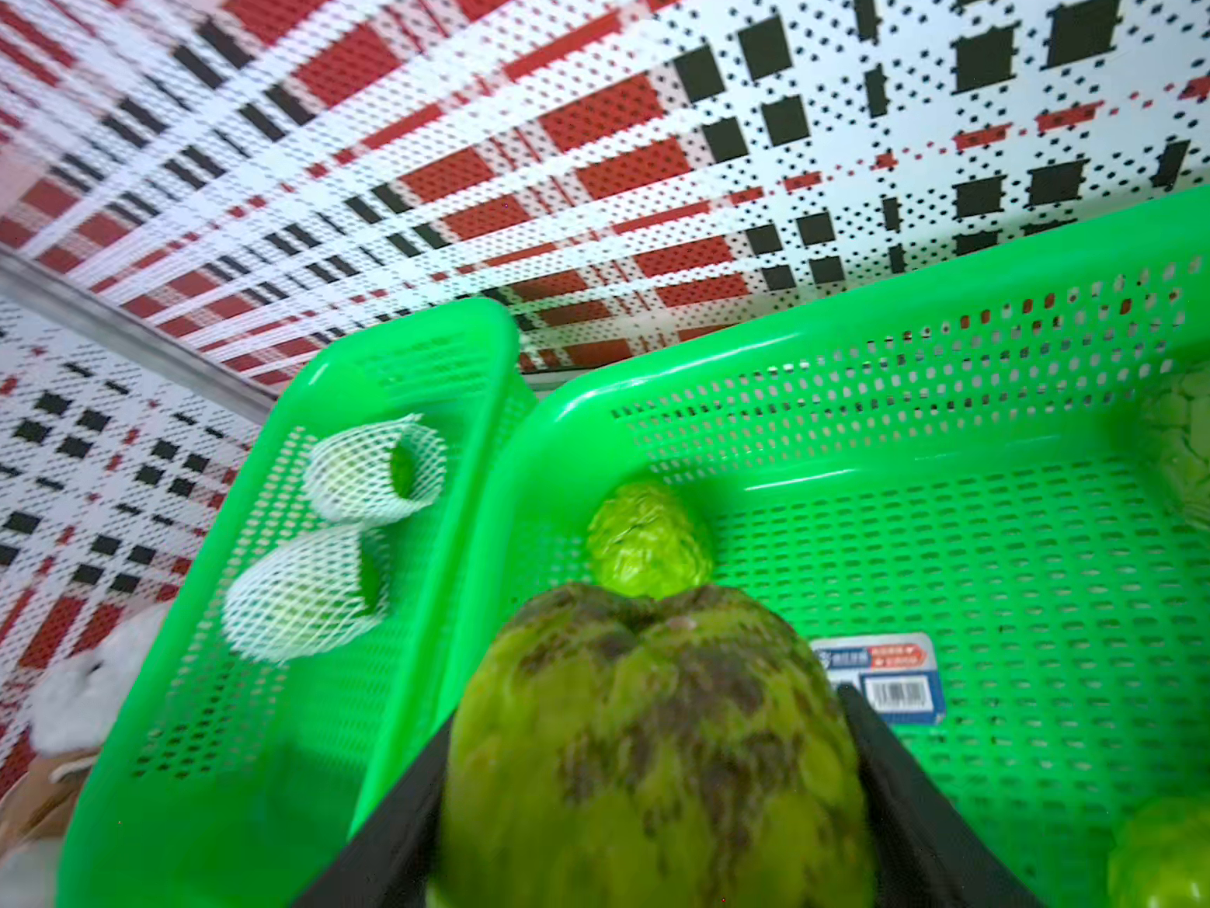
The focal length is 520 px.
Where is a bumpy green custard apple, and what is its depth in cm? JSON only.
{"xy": [651, 763], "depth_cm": 6.3}
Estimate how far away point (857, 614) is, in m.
0.254
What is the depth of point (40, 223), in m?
0.457
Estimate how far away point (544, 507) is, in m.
0.287
